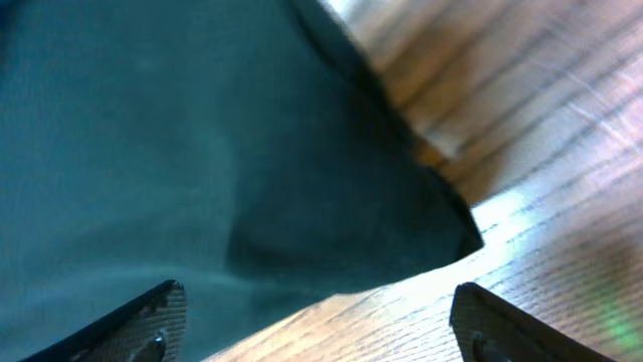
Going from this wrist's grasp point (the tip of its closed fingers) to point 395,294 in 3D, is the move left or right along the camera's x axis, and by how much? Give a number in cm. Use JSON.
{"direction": "right", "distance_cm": 3.1}

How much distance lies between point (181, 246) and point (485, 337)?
119 mm

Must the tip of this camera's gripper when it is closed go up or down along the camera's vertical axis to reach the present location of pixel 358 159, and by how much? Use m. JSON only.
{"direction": "up", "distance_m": 0.041}

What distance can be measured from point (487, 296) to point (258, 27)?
3.70 inches

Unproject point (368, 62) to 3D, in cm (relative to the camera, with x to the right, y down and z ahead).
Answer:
(1.4, -3.3, 9.1)

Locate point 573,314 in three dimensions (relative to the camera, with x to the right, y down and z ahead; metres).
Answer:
(0.094, 0.050, 0.119)

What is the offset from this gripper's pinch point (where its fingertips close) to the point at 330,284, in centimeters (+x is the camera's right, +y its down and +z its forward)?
(0.5, 0.7, 3.7)

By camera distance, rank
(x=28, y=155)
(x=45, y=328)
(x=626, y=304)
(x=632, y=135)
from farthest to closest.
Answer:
(x=45, y=328) > (x=28, y=155) > (x=626, y=304) > (x=632, y=135)

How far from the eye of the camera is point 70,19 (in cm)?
10.1

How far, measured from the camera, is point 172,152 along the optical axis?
0.390ft

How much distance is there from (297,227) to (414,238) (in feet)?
0.139

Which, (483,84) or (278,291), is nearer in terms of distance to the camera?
(483,84)

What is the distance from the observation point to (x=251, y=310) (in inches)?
6.07

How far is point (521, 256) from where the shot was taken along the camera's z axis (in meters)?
0.112

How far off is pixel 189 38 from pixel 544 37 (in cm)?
9.7

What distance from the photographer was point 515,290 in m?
0.119

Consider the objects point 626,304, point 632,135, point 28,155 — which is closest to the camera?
point 632,135

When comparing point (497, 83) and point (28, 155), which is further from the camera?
point (28, 155)

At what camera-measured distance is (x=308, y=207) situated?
11.8 centimetres

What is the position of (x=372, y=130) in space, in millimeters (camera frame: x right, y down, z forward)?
(16, -15, 99)

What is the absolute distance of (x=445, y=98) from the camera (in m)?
0.092

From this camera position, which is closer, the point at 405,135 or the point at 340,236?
the point at 405,135

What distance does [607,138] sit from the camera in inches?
3.49

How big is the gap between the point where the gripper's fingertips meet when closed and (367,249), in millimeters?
33

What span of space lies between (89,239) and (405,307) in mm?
146

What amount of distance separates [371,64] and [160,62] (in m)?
0.066

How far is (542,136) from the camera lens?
9.2cm
